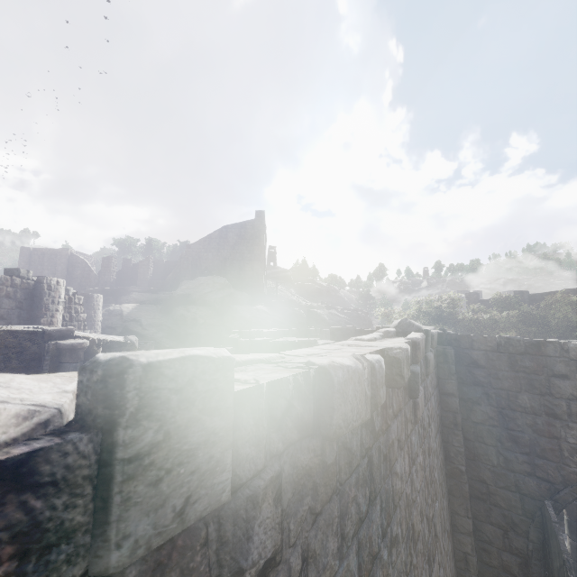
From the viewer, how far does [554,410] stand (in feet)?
19.4

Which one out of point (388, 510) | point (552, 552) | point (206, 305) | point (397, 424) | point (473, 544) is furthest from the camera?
point (206, 305)

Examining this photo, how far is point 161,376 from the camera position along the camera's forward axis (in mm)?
721

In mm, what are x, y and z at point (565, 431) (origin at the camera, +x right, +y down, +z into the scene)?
(5574, 2873, 5801)

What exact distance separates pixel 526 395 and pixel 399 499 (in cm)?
509

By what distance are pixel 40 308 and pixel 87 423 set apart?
17.3 m

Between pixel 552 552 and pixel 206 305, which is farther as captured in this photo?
pixel 206 305

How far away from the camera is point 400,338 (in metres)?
4.48

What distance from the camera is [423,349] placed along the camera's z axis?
431cm

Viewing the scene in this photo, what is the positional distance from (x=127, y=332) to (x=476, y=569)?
93.3 feet

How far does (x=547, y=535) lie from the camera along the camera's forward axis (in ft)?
18.4

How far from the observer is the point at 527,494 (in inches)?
237

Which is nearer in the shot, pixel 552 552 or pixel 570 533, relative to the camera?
pixel 552 552

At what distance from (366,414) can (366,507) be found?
0.89 m

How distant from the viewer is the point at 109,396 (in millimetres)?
644

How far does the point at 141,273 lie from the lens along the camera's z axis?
3697 centimetres

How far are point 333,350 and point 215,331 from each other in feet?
90.2

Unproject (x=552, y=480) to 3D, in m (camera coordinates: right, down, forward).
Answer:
(5.32, 3.87, 5.82)

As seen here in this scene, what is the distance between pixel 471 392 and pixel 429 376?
2143 mm

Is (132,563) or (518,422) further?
(518,422)

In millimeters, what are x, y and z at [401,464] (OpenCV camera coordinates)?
(1229, 1915, 3135)

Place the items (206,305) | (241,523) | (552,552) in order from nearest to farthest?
(241,523), (552,552), (206,305)

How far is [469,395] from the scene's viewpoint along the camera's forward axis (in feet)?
22.1
